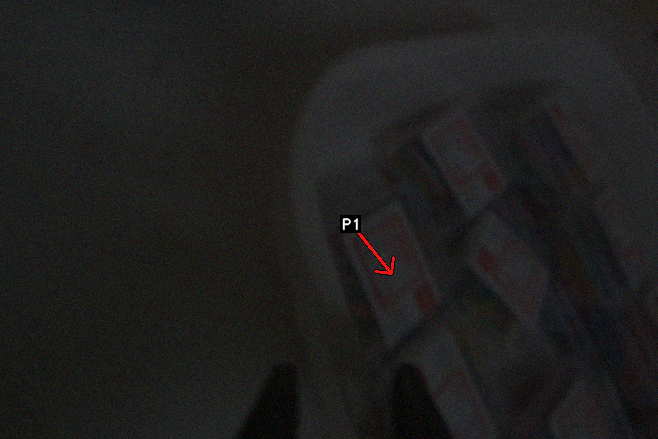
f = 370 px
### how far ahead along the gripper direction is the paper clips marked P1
46 millimetres

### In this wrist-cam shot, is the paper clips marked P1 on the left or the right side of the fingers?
right

